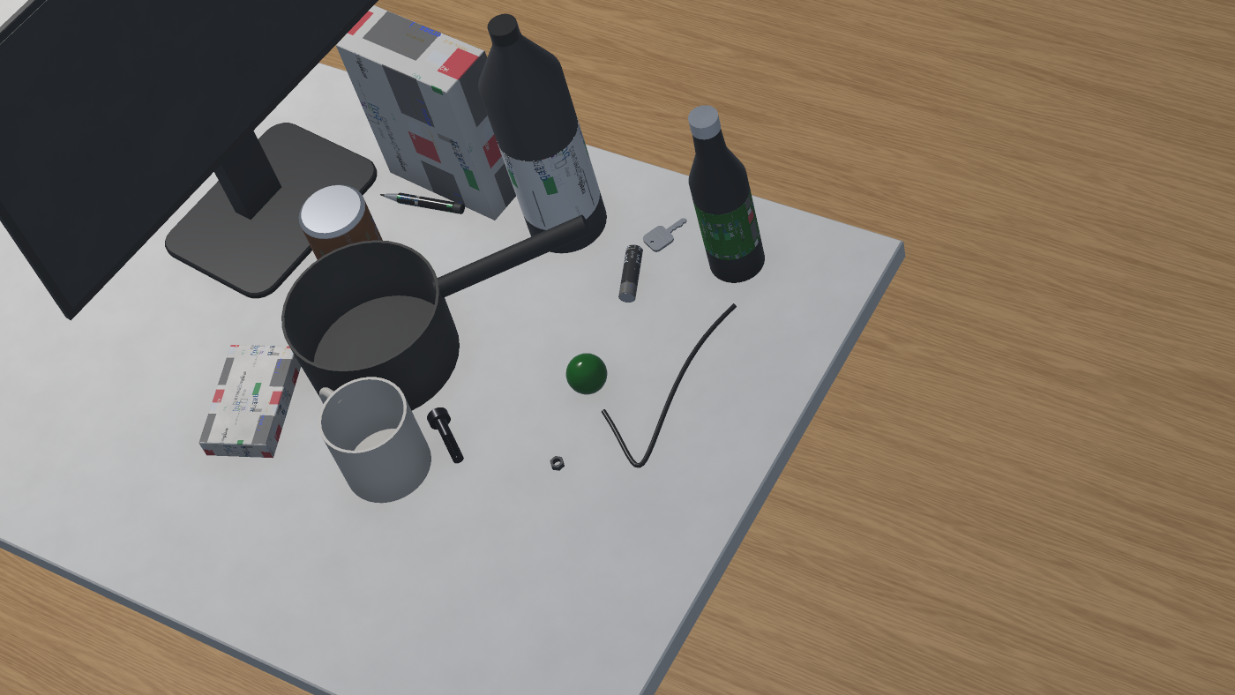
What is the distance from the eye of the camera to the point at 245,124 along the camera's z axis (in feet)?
7.53

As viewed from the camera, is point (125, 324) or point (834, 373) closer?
point (834, 373)

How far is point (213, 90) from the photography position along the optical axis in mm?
2231

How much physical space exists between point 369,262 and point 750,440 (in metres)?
0.47

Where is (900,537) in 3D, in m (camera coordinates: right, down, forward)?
(0.369, 0.248, 2.713)

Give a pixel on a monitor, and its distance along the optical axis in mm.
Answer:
(158, 130), 2188 mm

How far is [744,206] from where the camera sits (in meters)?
2.12

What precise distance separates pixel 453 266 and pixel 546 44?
114.8 cm

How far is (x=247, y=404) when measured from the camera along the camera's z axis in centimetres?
220.5

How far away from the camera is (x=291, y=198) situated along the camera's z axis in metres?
2.39

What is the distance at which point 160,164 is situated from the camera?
2.21 meters

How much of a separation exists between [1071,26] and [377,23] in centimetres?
134.3

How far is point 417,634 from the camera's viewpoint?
6.658 feet

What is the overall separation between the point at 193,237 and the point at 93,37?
0.37 m

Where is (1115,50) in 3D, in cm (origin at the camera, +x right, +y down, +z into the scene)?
(74.9, -44.7, 312.9)

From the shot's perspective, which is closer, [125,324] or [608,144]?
[125,324]

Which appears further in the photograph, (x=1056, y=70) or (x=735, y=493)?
(x=1056, y=70)

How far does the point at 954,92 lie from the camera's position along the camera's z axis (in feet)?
10.31
